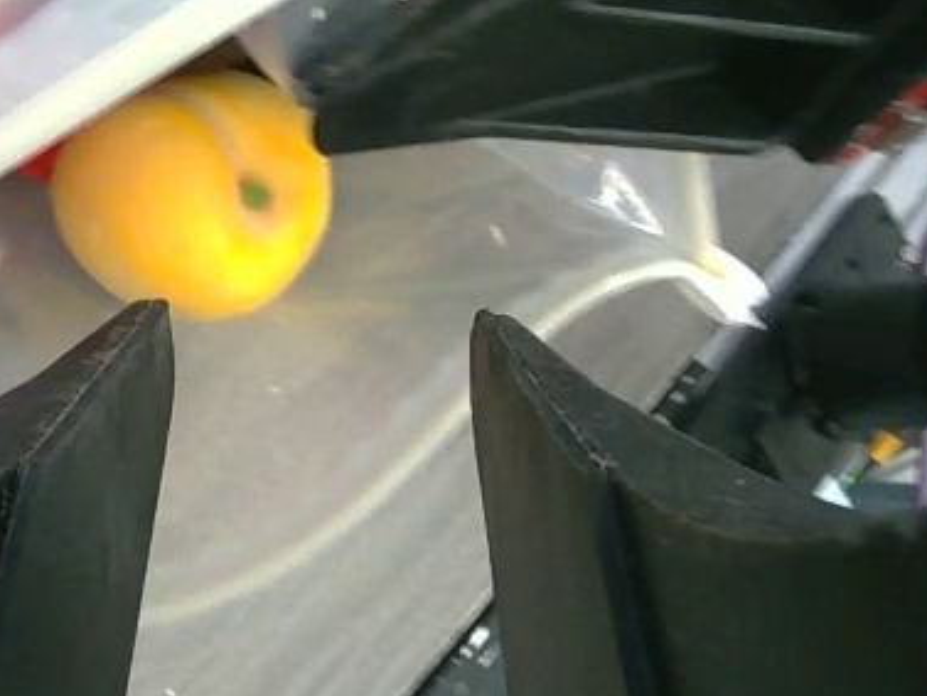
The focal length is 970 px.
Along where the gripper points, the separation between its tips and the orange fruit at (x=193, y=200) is 0.053 m.
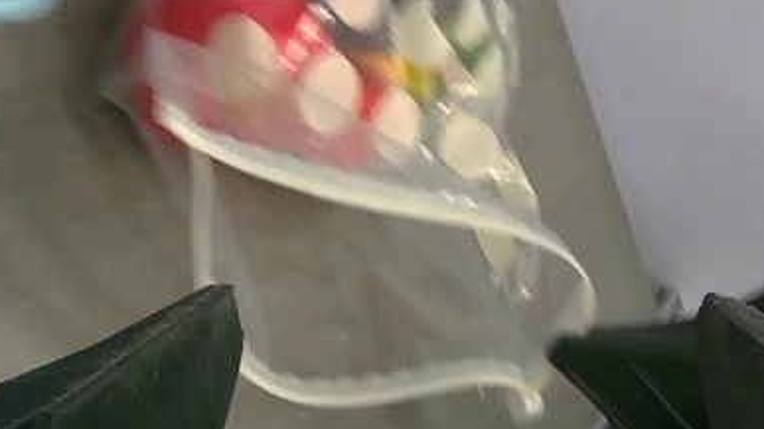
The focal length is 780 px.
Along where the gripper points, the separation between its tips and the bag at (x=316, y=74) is 0.138 m.
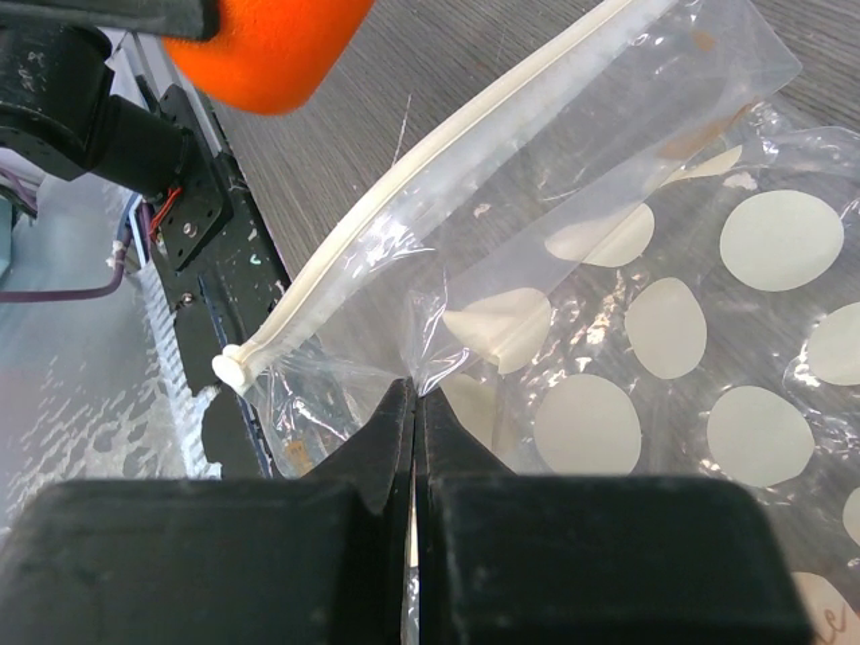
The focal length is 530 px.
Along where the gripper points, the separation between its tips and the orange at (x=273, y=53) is 0.072 m.
